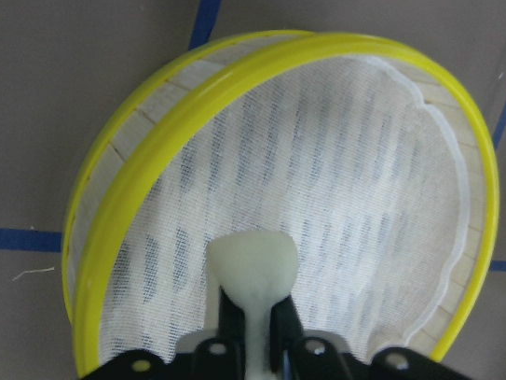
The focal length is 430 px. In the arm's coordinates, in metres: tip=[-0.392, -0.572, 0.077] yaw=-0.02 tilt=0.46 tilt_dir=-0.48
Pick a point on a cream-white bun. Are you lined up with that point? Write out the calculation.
Cream-white bun: at (253, 270)
Spot straight below the gripper: (200, 246)
Gap right in the picture ≈ -0.008 m, after correcting for the viewing angle (in raw pixels, the point is right of the landing spot)
Gap up in the picture ≈ 0.027 m, after correcting for the viewing angle (in raw pixels, the point is below the landing spot)
Picture right, in the arm's axes = (cos(yaw), sin(yaw)) = (cos(-0.02), sin(-0.02)) = (1.000, -0.020)
Picture up, in the arm's axes = (-sin(yaw), cos(yaw)) = (0.020, 1.000)
Move = gap right × picture right + gap up × picture up = -0.008 × (1.000, -0.020) + 0.027 × (0.020, 1.000) = (-0.007, 0.027) m
Goal = tip + move = (-0.392, -0.572) + (-0.007, 0.027) = (-0.399, -0.545) m
Length of the move = √((-0.007)² + 0.027²) = 0.028 m
Lined up (within 0.02 m)? 0.028 ≥ 0.02, so no
